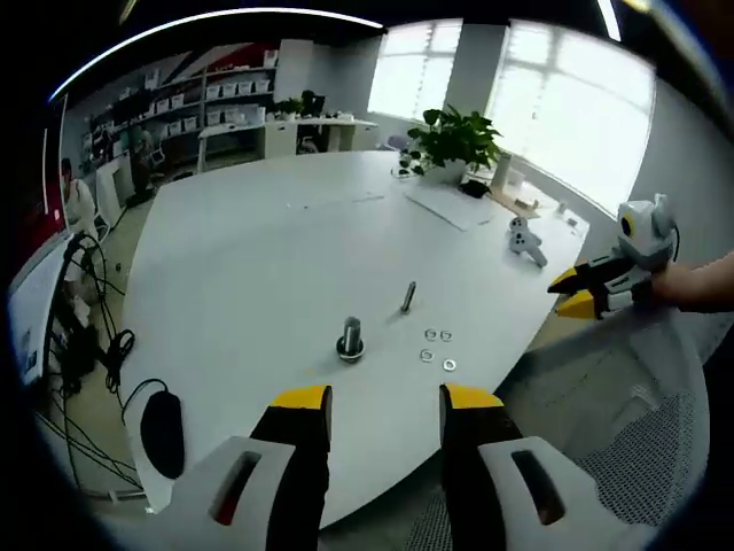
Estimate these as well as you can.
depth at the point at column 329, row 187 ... 72.7 centimetres
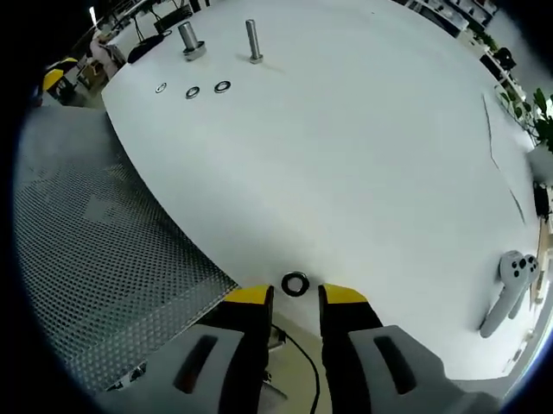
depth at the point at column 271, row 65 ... 16.6 centimetres
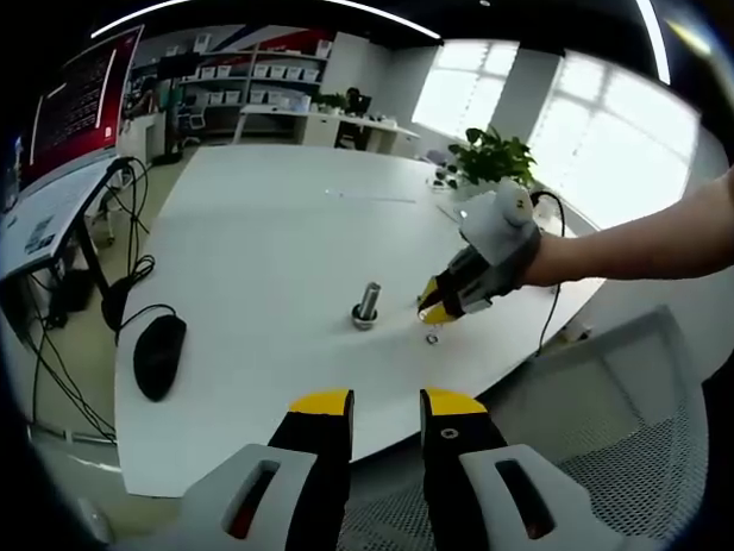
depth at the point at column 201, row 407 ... 20.0 centimetres
